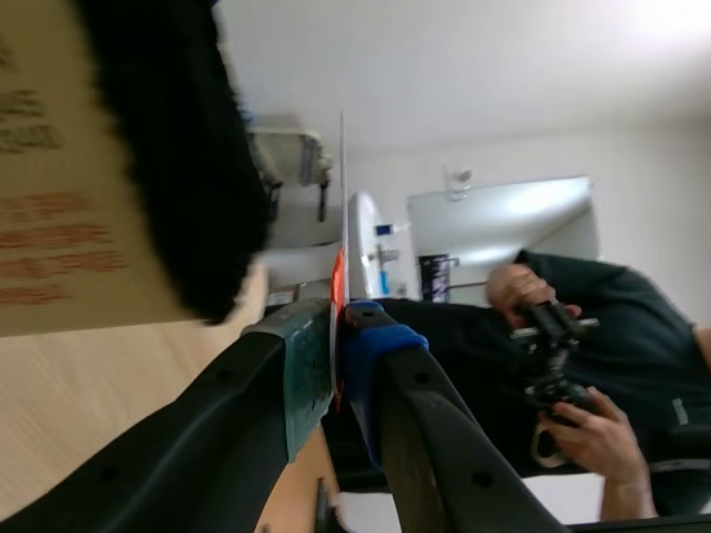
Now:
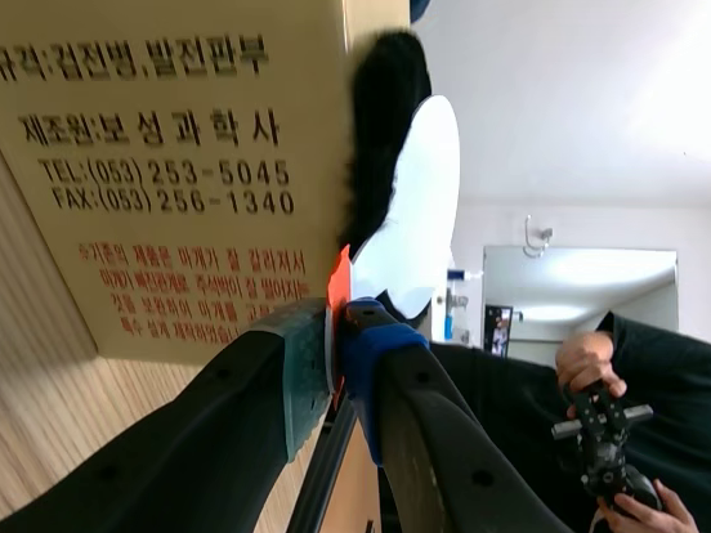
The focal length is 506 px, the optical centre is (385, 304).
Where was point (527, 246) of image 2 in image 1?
[449, 191]
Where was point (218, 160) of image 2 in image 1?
out of view
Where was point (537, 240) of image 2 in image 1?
[458, 183]
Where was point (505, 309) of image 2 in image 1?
[440, 258]
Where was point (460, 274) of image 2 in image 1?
[387, 228]
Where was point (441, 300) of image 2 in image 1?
[372, 257]
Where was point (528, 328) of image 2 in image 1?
[463, 272]
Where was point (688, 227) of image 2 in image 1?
[597, 151]
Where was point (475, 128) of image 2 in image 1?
[378, 77]
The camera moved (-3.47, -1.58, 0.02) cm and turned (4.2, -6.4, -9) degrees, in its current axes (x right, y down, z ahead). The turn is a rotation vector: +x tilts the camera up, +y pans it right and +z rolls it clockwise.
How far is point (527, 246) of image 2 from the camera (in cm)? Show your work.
Match in image 1: (449, 191)
Lens distortion: small
Corrected for the turn = (449, 191) rotated by (-4.2, 6.4, 9) degrees = (520, 243)
Shift in x = 520 − 527 = -7 px, too small to triangulate
Depth ≈ 259.7 cm
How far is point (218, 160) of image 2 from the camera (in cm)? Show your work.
Match in image 1: out of view, so can't triangulate
Depth ≈ 12.5 cm
